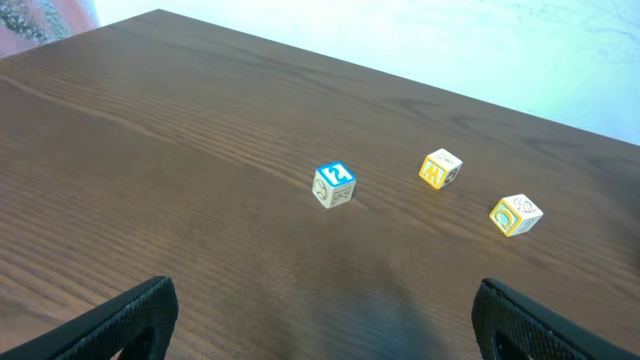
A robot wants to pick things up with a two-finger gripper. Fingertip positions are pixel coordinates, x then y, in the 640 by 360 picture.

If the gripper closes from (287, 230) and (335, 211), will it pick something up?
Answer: No

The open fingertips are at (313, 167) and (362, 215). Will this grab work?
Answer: Yes

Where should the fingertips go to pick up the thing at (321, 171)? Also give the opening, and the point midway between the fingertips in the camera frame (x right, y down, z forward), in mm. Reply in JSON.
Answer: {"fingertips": [[309, 169], [355, 216]], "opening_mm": 74, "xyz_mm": [8, 11, 324]}

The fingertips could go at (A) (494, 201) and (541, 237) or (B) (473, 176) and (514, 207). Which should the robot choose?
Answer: A

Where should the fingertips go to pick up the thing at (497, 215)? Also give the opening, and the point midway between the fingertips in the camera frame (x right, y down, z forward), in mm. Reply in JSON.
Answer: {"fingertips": [[489, 199], [536, 245]], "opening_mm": 64, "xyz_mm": [196, 42, 335]}

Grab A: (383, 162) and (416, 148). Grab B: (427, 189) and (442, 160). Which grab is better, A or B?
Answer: B

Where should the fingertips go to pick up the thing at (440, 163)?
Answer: [[420, 158], [462, 188]]

